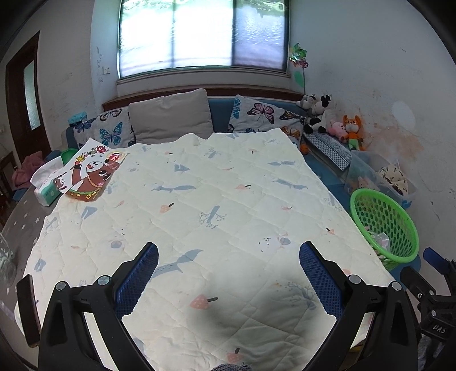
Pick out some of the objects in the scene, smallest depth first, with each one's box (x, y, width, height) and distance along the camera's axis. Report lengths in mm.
1. white quilted mat: [24, 129, 368, 242]; 335 mm
2. panda picture book: [53, 138, 74, 63]; 410 mm
3. clear plastic storage bin: [345, 151, 72, 58]; 702 mm
4. orange fox plush toy: [343, 115, 20, 35]; 950 mm
5. gray cushion: [304, 132, 48, 39]; 1001 mm
6. butterfly print pillow: [73, 107, 63, 42]; 1048 mm
7. pink plush toy: [326, 119, 22, 24]; 1065 mm
8. black and white plush: [308, 94, 27, 22]; 1087 mm
9. gray cushion: [129, 88, 84, 56]; 1088 mm
10. butterfly print pillow: [227, 95, 78, 53]; 1183 mm
11. black and white plush: [304, 116, 22, 18]; 1244 mm

